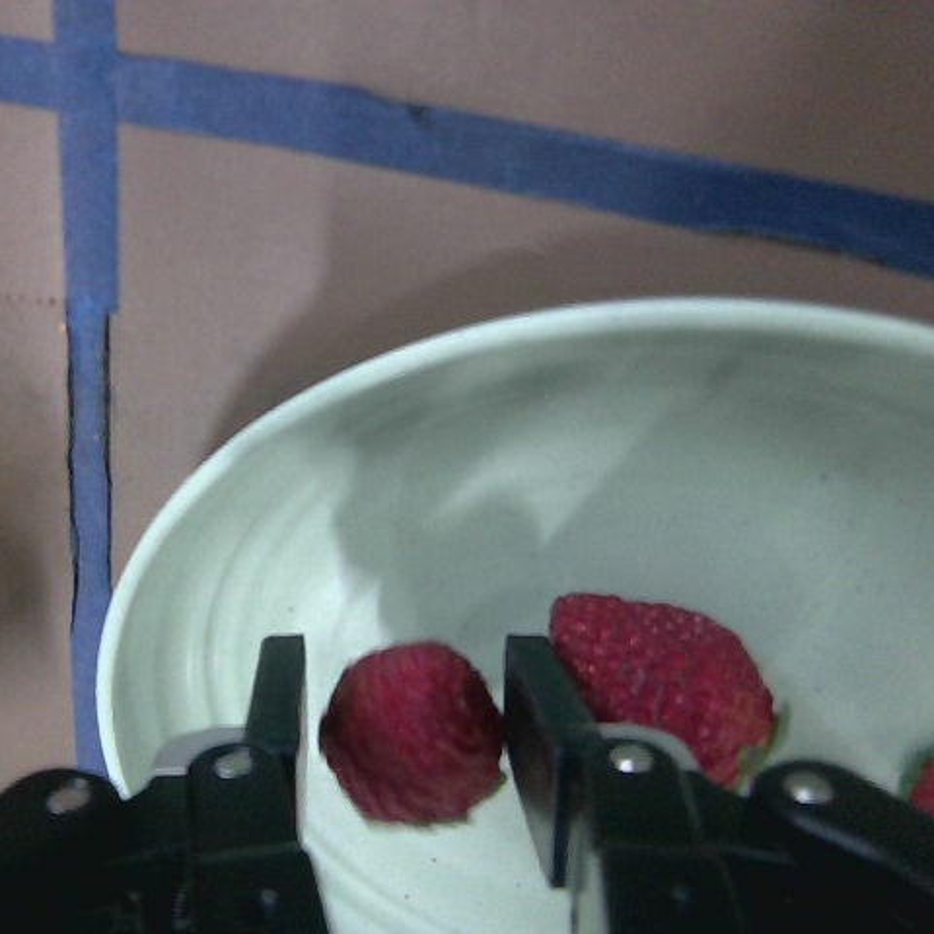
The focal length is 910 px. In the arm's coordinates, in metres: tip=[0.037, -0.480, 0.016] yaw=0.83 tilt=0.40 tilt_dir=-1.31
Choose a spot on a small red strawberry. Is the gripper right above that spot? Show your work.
Small red strawberry: pixel (411, 730)
Where the gripper would land: (407, 685)
Offset right in the image ≈ 0.004 m
Offset up in the image ≈ 0.009 m (as if seen from straight overhead; perspective puts the point's pixel below the landing spot)
Image right, in the arm's axes = (cos(yaw), sin(yaw)) = (cos(0.83), sin(0.83)) = (0.675, 0.738)
Image up, in the arm's axes = (-sin(yaw), cos(yaw)) = (-0.738, 0.675)
Move = offset right × image right + offset up × image up = 0.004 × (0.675, 0.738) + 0.009 × (-0.738, 0.675) = (-0.004, 0.009) m
Target = tip + move = (0.037, -0.480) + (-0.004, 0.009) = (0.033, -0.471) m
Length of the move = √((-0.004)² + 0.009²) = 0.010 m
Lined up (within 0.02 m)? 0.010 < 0.02, so yes
